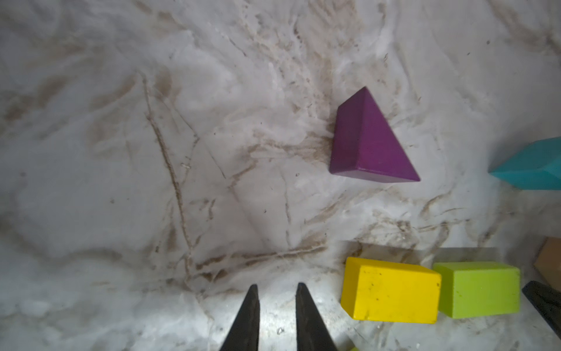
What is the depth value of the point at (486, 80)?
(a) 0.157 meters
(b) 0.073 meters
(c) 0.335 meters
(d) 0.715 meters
a
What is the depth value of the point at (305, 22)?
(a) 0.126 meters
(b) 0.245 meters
a
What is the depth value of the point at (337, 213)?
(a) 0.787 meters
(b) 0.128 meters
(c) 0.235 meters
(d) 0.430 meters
b
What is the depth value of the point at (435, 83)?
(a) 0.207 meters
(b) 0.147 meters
b
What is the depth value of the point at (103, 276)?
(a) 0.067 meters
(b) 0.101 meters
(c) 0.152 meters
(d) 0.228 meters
b
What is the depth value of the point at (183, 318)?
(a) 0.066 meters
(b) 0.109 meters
b
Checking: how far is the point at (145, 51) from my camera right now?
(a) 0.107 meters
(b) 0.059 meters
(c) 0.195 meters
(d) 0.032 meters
a
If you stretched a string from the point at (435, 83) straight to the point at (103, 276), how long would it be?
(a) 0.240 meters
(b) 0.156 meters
a
